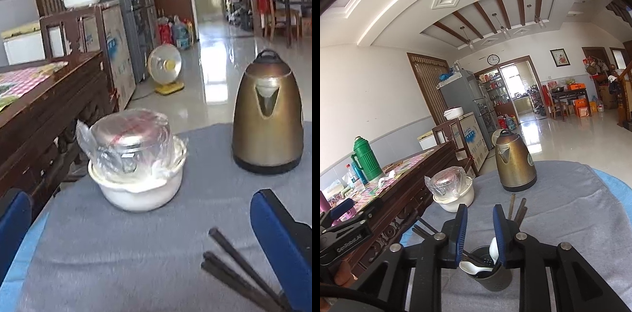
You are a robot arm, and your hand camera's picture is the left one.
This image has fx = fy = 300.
Grasp planning: width of the plastic-wrapped pot at 136,166, in inches? Leave out the unit.
5.7

Could you estimate how far the plastic-wrapped pot at 136,166 is from the camera, in inches? Leave out the unit.
18.5

